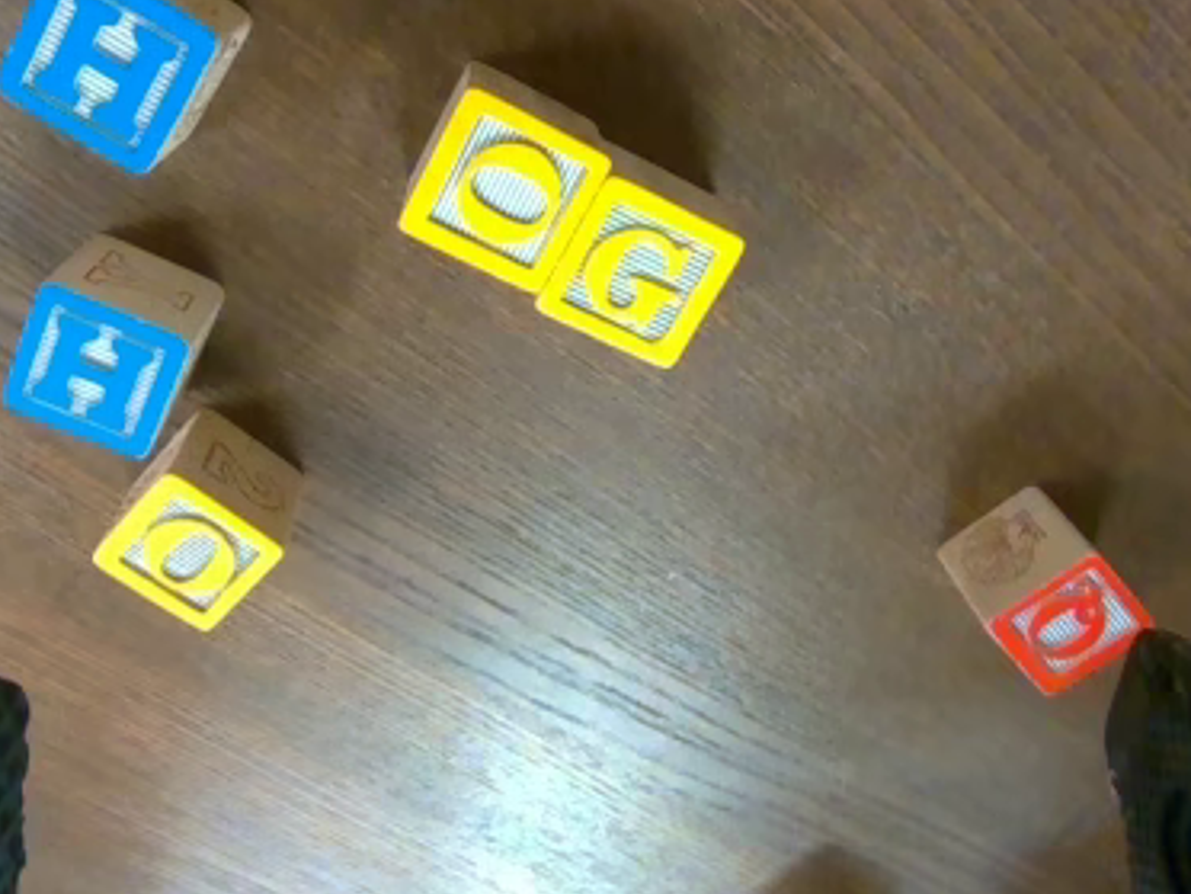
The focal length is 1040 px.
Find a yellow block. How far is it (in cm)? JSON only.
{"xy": [645, 267], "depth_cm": 20.0}
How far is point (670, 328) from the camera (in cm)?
20.6
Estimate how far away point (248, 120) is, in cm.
21.6
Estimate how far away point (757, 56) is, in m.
0.215
